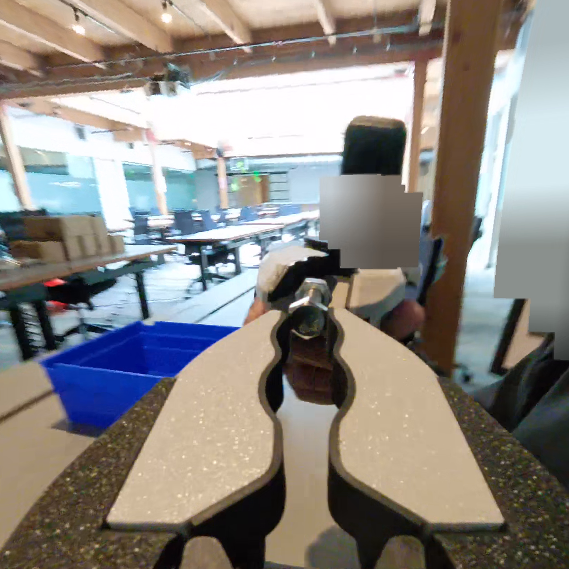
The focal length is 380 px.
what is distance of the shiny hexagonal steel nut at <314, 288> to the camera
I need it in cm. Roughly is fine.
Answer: 15 cm
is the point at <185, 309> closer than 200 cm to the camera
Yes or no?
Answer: Yes
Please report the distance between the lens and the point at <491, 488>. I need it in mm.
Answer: 62 mm
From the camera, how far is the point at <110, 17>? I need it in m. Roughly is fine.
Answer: 5.20 m
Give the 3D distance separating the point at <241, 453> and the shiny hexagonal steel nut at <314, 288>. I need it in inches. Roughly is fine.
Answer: 3 in
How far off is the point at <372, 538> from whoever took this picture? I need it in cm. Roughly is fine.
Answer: 6 cm
